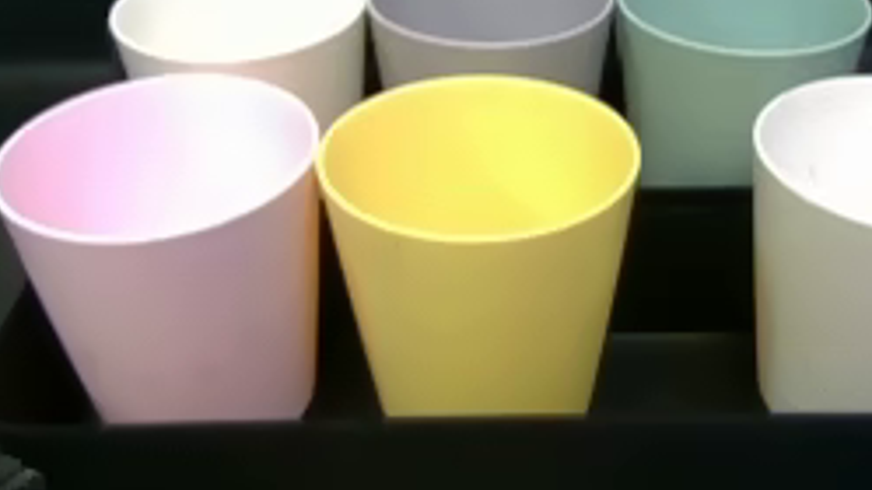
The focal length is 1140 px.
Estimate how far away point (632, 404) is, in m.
0.318
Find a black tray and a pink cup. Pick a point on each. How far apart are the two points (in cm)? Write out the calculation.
Black tray: at (677, 456), depth ≈ 26.5 cm
Pink cup: at (155, 176), depth ≈ 29.0 cm
Difference across the image ≈ 14.6 cm
Depth difference = 29.0 − 26.5 = 2.5 cm
Distance = √(difference across the image² + depth difference²) = √(14.6² + 2.5²) = 14.8 cm
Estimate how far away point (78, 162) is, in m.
0.275
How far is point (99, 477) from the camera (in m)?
0.258
